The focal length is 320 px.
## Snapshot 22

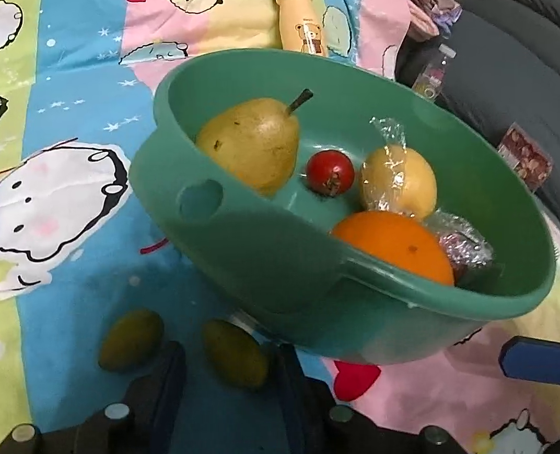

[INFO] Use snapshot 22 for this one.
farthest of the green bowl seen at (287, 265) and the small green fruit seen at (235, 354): the small green fruit
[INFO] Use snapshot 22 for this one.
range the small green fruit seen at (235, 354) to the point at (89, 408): 6cm
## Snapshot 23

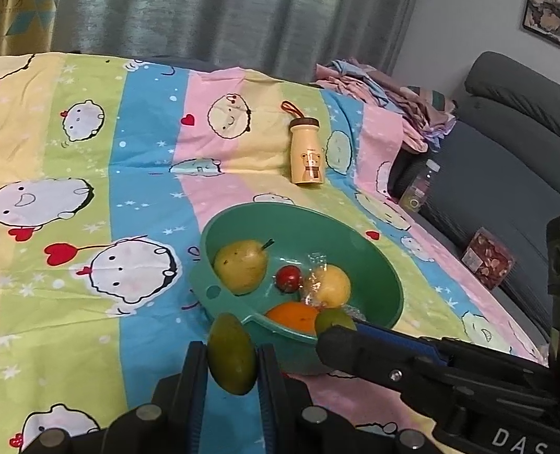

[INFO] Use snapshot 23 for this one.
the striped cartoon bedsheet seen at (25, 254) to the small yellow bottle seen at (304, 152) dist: 53cm
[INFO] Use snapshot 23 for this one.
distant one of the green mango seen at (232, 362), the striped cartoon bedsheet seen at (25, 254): the striped cartoon bedsheet
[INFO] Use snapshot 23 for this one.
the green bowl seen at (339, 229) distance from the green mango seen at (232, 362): 30cm
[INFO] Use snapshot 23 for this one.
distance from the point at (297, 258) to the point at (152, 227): 19cm
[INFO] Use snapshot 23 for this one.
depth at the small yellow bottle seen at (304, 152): 64cm
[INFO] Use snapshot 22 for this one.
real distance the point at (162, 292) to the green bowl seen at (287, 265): 8cm
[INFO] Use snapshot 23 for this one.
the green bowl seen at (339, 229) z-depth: 39cm
